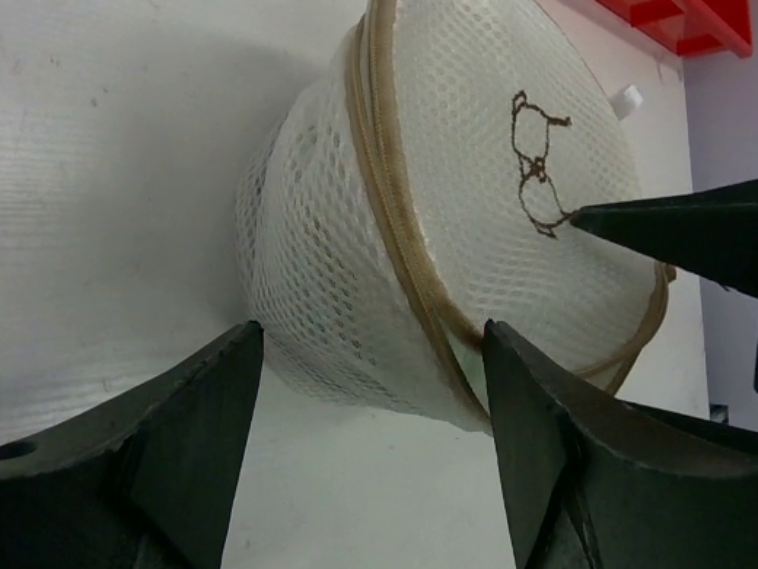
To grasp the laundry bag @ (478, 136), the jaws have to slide right.
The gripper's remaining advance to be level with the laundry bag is 2.6 inches.
